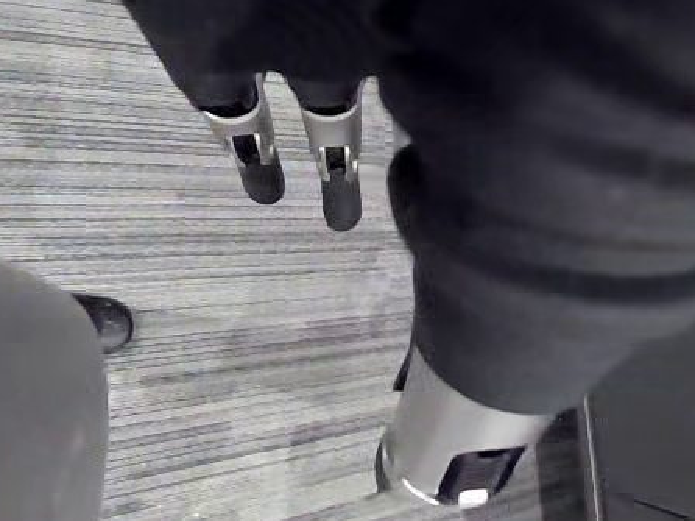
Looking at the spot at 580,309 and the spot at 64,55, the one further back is the spot at 64,55.
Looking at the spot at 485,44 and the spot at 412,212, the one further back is the spot at 412,212.
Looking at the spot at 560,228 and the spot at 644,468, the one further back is the spot at 644,468.
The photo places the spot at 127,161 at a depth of 590 mm.
